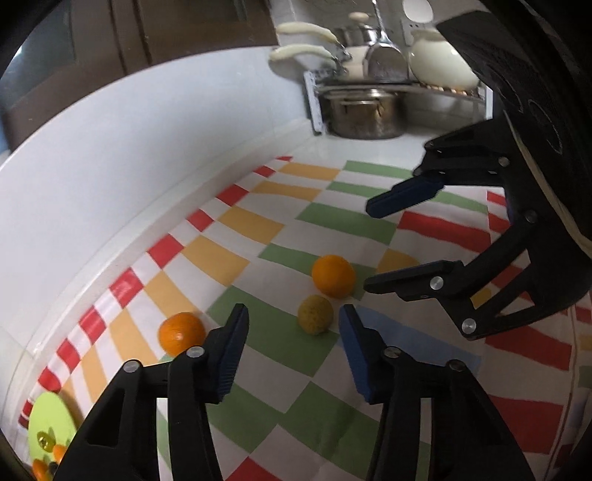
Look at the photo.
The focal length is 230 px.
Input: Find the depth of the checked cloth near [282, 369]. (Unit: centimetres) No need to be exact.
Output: 15 cm
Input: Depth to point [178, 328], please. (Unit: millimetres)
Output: 149 mm
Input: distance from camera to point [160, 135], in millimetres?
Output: 245 mm
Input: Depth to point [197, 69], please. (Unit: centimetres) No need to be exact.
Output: 24 cm
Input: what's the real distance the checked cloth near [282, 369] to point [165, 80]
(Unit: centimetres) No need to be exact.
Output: 37 cm
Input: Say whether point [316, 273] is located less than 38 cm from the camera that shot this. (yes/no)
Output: Yes
